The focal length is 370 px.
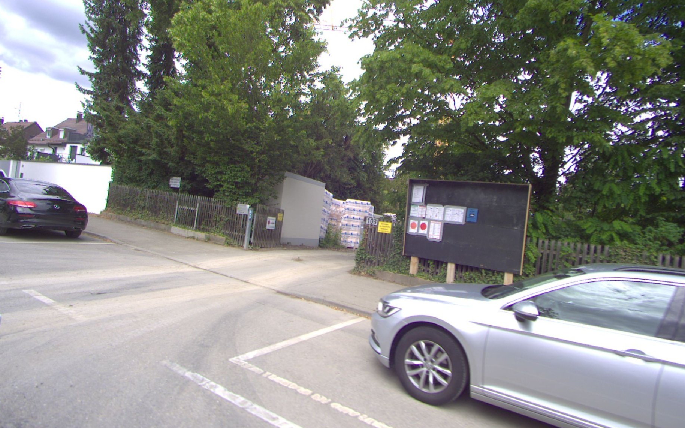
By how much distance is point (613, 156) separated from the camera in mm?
6995

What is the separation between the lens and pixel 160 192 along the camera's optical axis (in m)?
14.3

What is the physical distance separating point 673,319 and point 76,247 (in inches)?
431

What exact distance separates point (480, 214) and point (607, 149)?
2.42 m

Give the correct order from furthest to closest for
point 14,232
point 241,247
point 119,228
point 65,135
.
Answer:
point 65,135
point 119,228
point 241,247
point 14,232

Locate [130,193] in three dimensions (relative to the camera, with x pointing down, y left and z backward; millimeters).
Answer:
(-818, 8756, -15457)

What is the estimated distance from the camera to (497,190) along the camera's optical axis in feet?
24.7

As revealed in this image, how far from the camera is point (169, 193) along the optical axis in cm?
1399

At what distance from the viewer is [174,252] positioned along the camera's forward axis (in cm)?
1005

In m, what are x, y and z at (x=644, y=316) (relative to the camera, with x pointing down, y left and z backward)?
(1.00, -3.08, -3.70)

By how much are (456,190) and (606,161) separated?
9.64 ft

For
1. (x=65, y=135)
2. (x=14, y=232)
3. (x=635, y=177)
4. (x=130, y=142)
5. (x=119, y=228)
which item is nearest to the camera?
(x=635, y=177)

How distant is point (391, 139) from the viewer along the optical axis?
28.9 ft

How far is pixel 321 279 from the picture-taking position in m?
8.28

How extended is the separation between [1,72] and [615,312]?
89.3ft

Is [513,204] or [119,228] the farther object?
[119,228]

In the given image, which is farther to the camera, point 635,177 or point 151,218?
point 151,218

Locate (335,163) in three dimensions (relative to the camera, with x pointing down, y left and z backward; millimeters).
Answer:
(-3338, 503, -25703)

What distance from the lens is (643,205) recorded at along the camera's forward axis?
6.79 metres

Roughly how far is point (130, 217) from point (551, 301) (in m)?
15.8

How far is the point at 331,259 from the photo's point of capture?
1180 cm

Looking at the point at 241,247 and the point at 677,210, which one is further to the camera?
the point at 241,247

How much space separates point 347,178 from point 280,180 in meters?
13.6
